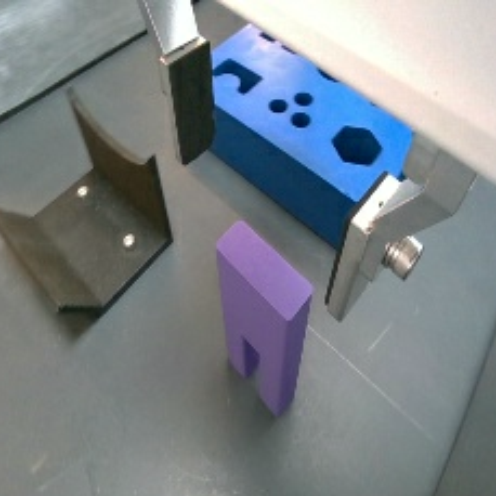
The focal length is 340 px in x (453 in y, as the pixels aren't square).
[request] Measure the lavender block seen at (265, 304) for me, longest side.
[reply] 3.9 in
